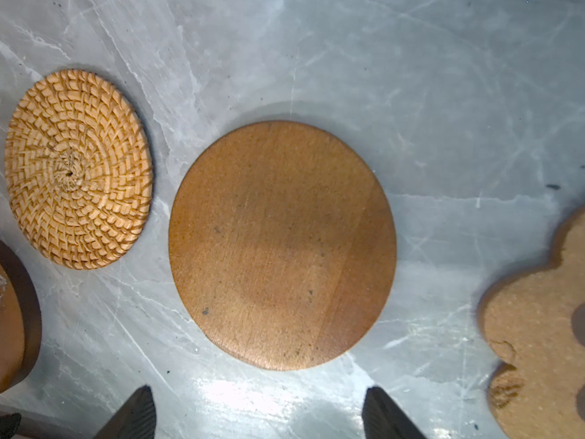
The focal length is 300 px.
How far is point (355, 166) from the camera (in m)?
0.125
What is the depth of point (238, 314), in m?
0.149
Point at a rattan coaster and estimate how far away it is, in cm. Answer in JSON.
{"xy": [77, 151], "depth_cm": 17.1}
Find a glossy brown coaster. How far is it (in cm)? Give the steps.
Pixel: (284, 254)
Endpoints: (268, 121), (296, 368)
Size in pixels = √((296 − 268)² + (368 − 121)²) = 249 px
Physical size ≈ 10.8 cm
Depth = focal length × physical size ÷ size in pixels = 300 × 10.8 ÷ 249 = 13.0 cm
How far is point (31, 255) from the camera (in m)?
0.199
